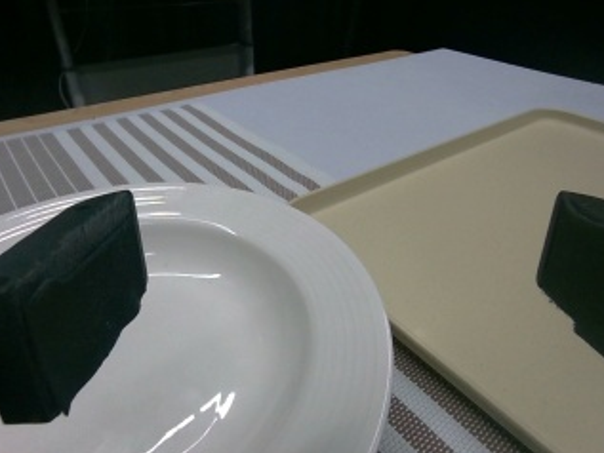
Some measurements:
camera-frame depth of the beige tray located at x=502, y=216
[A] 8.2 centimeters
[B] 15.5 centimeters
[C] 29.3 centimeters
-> [C] 29.3 centimeters
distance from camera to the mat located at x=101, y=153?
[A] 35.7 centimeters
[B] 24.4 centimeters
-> [A] 35.7 centimeters
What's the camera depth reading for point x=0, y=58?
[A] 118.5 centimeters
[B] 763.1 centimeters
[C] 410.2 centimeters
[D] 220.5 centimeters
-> [A] 118.5 centimeters
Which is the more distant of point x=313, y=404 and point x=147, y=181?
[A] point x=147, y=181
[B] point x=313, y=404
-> [A] point x=147, y=181
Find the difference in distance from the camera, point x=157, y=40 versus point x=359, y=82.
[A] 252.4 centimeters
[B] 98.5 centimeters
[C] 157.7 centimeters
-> [B] 98.5 centimeters
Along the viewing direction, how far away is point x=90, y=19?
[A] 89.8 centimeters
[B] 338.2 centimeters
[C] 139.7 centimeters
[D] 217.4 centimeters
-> [C] 139.7 centimeters
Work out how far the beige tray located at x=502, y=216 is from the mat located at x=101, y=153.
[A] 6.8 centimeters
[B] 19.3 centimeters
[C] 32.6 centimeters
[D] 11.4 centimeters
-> [C] 32.6 centimeters
